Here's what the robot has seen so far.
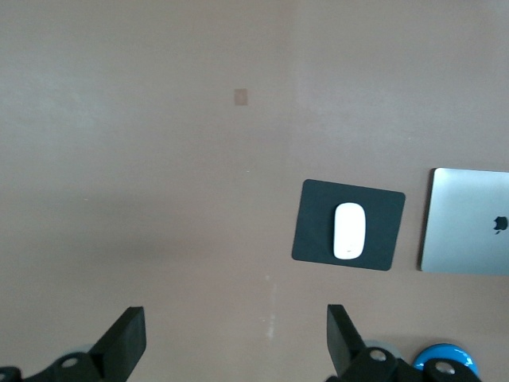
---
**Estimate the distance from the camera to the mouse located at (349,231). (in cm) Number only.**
58.7

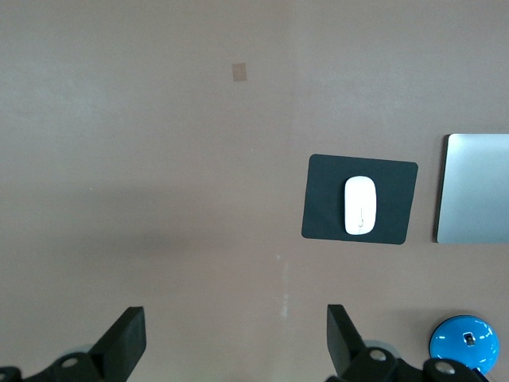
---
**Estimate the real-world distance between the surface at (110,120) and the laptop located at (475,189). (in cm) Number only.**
68.8

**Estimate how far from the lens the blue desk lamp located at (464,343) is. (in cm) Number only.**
62.9

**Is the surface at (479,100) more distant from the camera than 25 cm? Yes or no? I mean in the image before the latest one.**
yes

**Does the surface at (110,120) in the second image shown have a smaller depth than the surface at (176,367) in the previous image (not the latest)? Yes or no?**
yes

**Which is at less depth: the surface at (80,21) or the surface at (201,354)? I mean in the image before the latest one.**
surface at (80,21)

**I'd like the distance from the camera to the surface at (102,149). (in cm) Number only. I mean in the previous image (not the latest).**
56.4

